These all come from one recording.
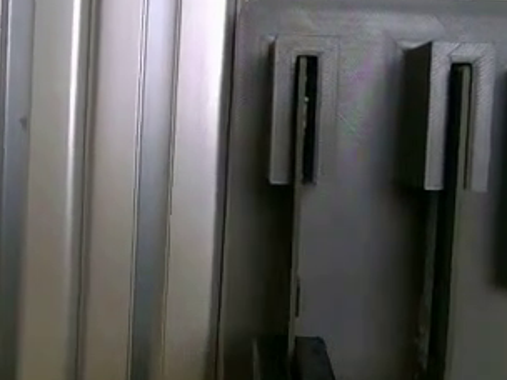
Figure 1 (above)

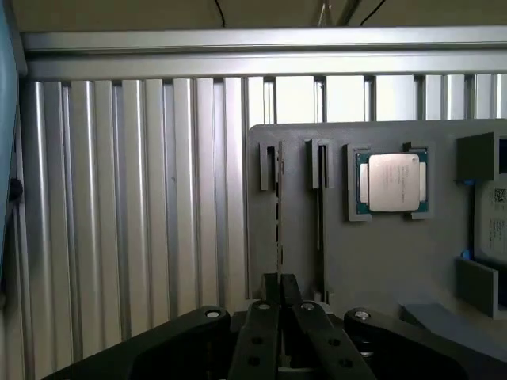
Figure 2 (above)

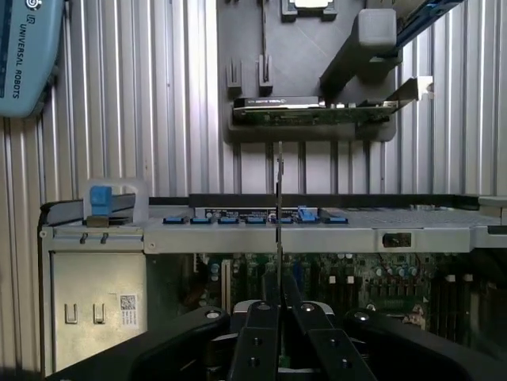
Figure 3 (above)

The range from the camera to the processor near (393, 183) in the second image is 22.7 centimeters.
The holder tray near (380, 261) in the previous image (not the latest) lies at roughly 24.3 centimeters from the camera.
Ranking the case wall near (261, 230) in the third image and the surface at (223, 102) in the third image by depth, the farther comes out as the surface at (223, 102) in the third image.
